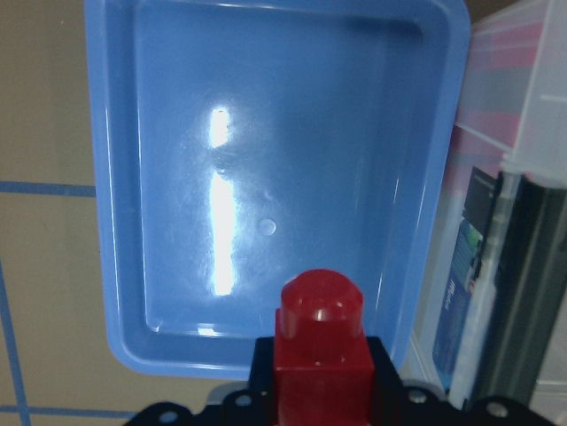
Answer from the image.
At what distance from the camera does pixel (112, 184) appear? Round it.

Approximately 31 cm

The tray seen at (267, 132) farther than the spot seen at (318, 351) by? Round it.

Approximately 20 cm

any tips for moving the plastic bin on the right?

keep it level and hold it by both sides so the stuff inside doesn't tip out.

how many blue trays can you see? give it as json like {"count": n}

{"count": 1}

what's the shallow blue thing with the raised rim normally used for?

it's normally used for holding or carrying small items.

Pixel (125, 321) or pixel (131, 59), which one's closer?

Pixel (131, 59)

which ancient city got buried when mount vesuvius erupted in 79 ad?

pompeii was buried by that eruption, along with nearby herculaneum.

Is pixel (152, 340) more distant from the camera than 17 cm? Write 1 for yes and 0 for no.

1

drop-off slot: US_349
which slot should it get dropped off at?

slot US_349

